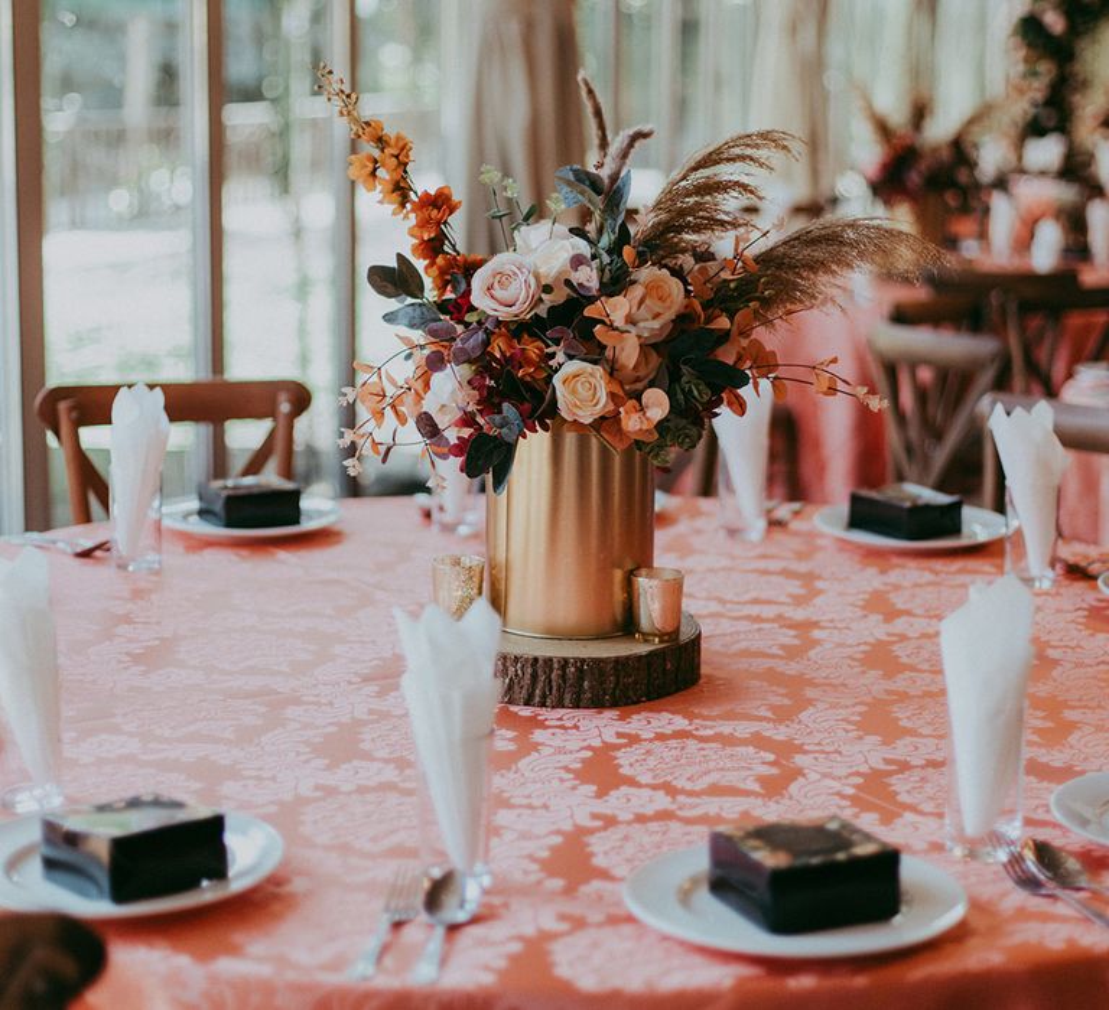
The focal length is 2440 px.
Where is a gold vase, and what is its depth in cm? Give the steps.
Position in the image: (569, 537)
Opposite edges: (546, 635), (592, 436)
Size in pixels = sqrt((592 - 546)**2 + (635 - 436)**2) = 204 px
Physical size ~ 20.4 cm
Depth = focal length * physical size / size in pixels = 2440 * 20.4 / 204 = 244.0 cm
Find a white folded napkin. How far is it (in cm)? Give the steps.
Position in the image: (986, 694)
Opposite edges: (978, 836), (998, 579)
Size in pixels = sqrt((998 - 978)**2 + (836 - 579)**2) = 258 px
Physical size ~ 20.8 cm
Depth = focal length * physical size / size in pixels = 2440 * 20.8 / 258 = 196.7 cm
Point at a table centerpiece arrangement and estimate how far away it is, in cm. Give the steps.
Position in the image: (592, 368)
Opposite edges: (506, 693), (649, 130)
Size in pixels = sqrt((649 - 506)**2 + (693 - 130)**2) = 581 px
Physical size ~ 55.9 cm
Depth = focal length * physical size / size in pixels = 2440 * 55.9 / 581 = 234.8 cm
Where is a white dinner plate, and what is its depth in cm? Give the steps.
Position in the image: (734, 932)
Opposite edges: (624, 901), (959, 921)
Size in pixels = sqrt((959 - 624)**2 + (921 - 901)**2) = 336 px
Physical size ~ 25.3 cm
Depth = focal length * physical size / size in pixels = 2440 * 25.3 / 336 = 183.7 cm
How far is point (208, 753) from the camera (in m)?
2.206
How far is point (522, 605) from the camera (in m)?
2.438
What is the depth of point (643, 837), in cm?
201.6
